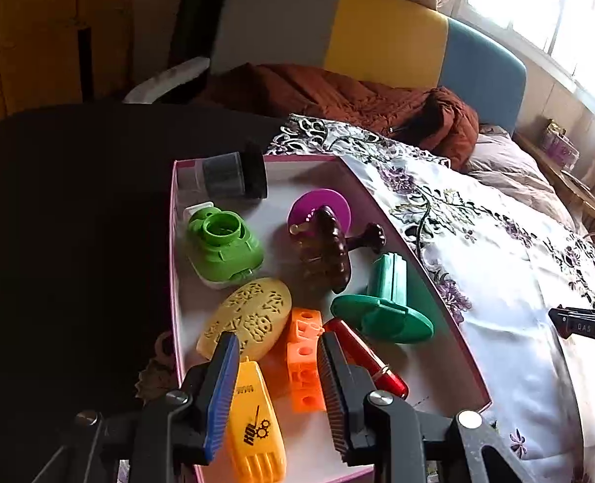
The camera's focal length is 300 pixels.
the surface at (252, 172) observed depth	269 mm
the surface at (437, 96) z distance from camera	703 mm
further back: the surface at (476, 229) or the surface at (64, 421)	The surface at (476, 229)
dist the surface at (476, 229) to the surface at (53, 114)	765 mm
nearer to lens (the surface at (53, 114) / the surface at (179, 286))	The surface at (179, 286)
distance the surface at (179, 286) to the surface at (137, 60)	1383 mm
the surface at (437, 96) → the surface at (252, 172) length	698 mm
